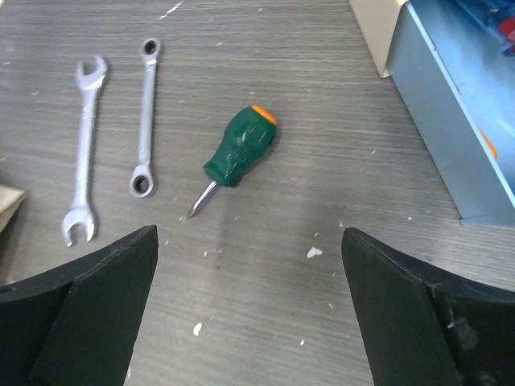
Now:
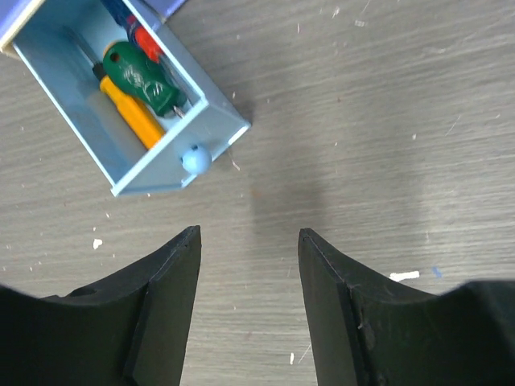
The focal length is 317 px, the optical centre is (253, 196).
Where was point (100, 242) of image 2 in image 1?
[319, 252]
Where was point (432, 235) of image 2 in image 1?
out of view
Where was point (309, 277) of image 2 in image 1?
on the gripper
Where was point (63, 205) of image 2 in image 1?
[280, 195]
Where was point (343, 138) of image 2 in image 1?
out of view
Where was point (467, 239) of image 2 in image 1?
out of view
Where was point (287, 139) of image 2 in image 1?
out of view
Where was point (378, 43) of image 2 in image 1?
out of view
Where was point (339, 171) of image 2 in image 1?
out of view
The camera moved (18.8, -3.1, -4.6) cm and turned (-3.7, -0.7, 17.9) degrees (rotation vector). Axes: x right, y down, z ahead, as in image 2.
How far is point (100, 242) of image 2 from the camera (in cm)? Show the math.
In image 1: (319, 252)
Lens distortion: small
With the camera's turn undone = (319, 252) rotated by (3.7, 0.7, -17.9) degrees = (333, 208)
Disparity in x = 333 - 100 = 233 px
Pixels from centre = 333 - 253 = 80 px
Depth = (focal length * move right - pixels from centre * move ahead) / disparity = (317 * 18.8 - 80 * (-4.6)) / 233 = (5959.6 - (-368)) / 233 = 6327.6 / 233 = 27.2 cm
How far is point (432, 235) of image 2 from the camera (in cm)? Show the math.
In image 1: out of view, so can't triangulate
Estimated depth ≈ 19.6 cm
